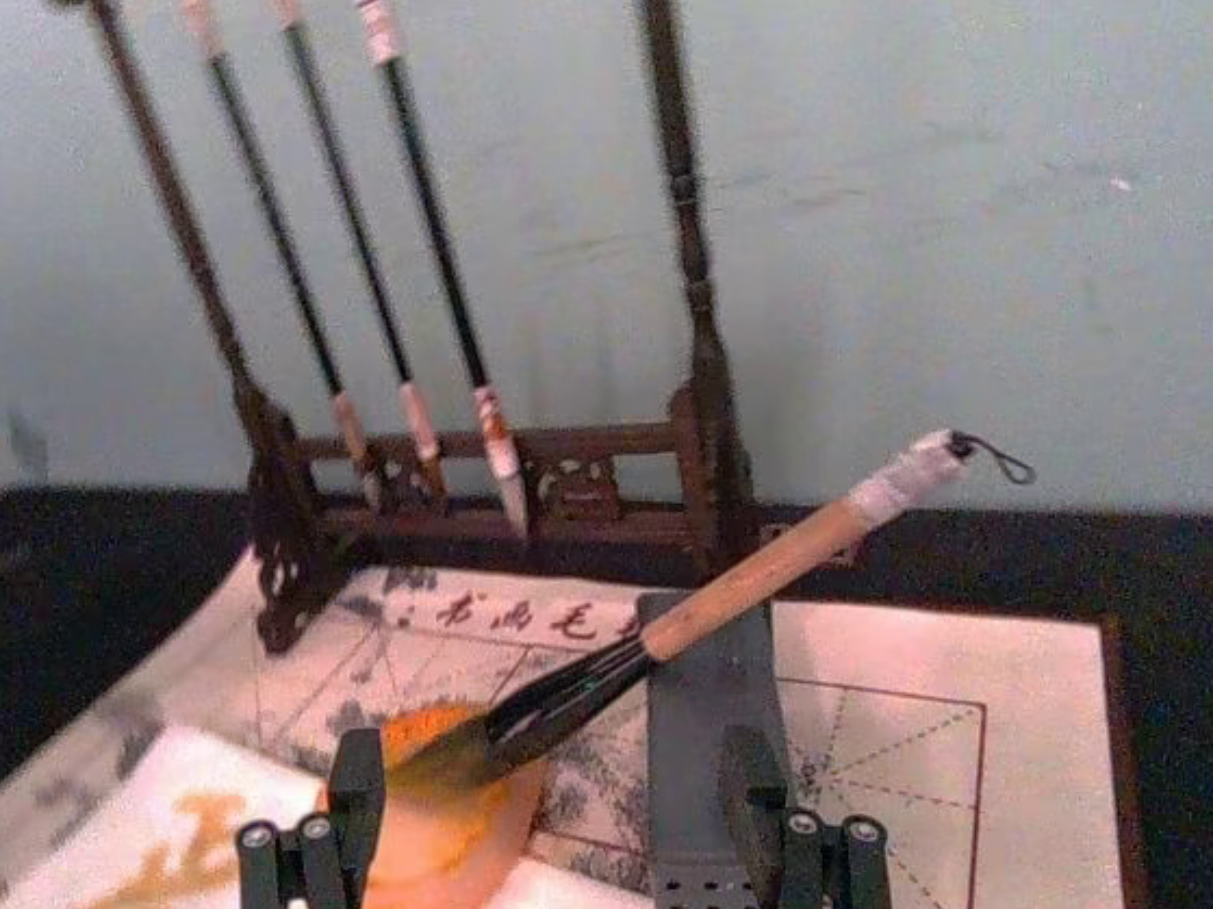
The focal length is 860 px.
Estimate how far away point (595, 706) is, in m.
0.290
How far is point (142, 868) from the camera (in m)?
0.362
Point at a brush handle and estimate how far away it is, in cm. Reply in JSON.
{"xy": [888, 493], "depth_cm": 24.1}
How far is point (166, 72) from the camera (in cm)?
53.5
